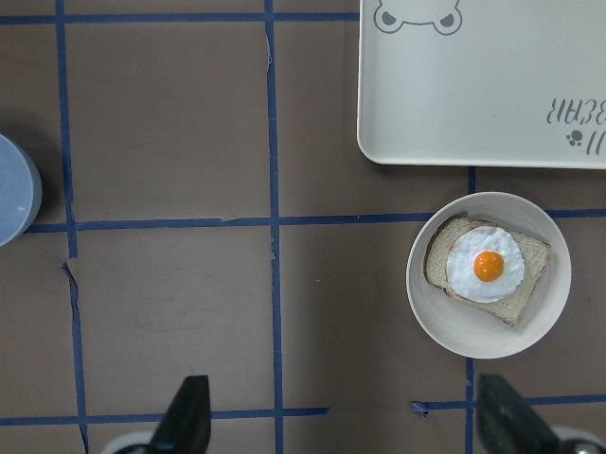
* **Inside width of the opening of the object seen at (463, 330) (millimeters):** 189
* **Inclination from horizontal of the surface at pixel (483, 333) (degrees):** 25
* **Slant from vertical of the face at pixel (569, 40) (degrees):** 90
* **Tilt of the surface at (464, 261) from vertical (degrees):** 79
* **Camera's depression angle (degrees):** 86
